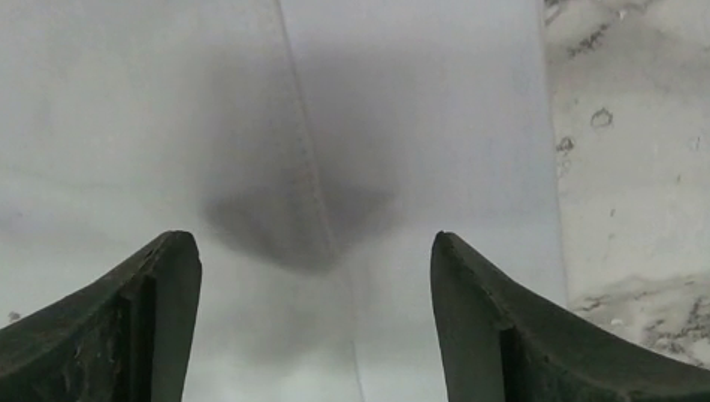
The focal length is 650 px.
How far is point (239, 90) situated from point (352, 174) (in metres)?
0.04

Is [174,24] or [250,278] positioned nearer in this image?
[174,24]

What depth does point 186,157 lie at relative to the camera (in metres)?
0.17

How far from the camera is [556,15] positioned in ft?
0.54

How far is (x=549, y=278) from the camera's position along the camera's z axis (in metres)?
0.20

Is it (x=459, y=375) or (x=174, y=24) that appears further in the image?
(x=174, y=24)

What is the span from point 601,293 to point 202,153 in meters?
0.13

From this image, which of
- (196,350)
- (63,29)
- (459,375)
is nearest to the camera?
(459,375)

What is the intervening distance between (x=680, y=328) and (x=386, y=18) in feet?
0.45

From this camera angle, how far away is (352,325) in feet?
0.66

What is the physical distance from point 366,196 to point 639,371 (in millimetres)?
116

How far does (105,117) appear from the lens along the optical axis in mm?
165

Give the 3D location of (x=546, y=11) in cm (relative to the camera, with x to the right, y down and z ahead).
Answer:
(4.8, -4.8, 16.2)

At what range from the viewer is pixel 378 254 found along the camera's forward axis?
0.621ft

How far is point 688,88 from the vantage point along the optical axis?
17.5 cm

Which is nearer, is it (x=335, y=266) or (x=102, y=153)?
(x=102, y=153)

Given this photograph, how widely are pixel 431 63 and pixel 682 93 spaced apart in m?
0.07

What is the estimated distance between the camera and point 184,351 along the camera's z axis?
135mm

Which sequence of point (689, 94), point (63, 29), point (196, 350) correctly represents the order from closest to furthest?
1. point (63, 29)
2. point (689, 94)
3. point (196, 350)

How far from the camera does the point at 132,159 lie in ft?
0.56

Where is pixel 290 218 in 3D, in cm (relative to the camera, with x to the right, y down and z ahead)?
(-1.8, 0.5, 18.2)

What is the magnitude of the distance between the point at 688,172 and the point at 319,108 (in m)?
0.11

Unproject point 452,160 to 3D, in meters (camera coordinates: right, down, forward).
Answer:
(0.026, -0.011, 0.178)
